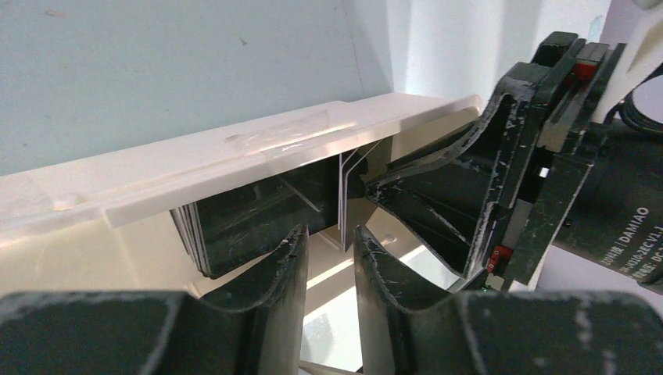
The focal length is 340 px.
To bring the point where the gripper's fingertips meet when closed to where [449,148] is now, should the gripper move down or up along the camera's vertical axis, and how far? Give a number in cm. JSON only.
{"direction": "up", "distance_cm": 3.8}

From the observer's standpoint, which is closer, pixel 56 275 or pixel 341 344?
pixel 56 275

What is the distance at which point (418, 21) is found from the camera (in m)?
0.231

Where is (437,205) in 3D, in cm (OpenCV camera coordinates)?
(5.2, 0.9, 17.0)

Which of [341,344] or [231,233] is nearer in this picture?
[231,233]

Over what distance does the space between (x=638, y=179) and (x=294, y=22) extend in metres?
0.162

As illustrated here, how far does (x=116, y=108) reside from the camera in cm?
14.0

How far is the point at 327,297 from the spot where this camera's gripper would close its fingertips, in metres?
0.052

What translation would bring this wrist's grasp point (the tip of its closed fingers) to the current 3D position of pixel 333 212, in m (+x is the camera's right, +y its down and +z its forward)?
(0.001, -0.005, 0.045)

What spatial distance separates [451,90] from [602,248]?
0.633 ft

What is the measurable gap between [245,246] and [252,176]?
0.056 meters

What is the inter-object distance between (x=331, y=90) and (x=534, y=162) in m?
0.121

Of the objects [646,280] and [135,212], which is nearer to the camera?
[135,212]

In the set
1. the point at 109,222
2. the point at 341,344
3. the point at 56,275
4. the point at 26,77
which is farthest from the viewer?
the point at 341,344

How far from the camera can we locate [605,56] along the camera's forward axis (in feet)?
0.414

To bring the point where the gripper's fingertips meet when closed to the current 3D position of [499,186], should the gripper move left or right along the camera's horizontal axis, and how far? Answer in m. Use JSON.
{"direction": "right", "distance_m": 0.066}

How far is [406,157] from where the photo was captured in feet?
0.675

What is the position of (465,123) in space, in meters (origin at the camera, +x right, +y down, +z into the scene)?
(0.082, -0.040, 0.210)

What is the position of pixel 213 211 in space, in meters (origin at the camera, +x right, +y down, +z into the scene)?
(-0.052, 0.010, 0.146)

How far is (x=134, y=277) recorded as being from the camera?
169 millimetres

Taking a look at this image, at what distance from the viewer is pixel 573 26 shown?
390 mm

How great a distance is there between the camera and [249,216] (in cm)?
15.9

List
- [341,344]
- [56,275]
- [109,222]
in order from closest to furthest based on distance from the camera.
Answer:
[109,222] < [56,275] < [341,344]

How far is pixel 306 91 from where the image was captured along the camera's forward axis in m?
0.195

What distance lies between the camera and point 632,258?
0.119 m

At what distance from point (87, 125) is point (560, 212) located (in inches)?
7.23

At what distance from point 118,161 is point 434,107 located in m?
0.150
